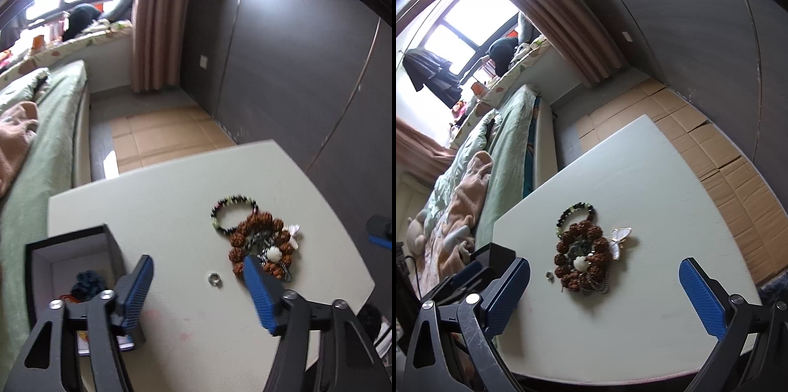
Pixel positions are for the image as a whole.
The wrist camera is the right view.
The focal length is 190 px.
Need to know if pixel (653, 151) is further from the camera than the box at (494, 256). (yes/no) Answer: no
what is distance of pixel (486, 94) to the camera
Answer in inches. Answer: I'd say 54.1 in.
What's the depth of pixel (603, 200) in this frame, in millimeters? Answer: Close to 268 mm.
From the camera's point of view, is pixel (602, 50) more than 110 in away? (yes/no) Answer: no
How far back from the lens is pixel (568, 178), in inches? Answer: Estimated at 13.3 in.
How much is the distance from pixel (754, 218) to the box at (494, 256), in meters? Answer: The distance is about 0.733 m.
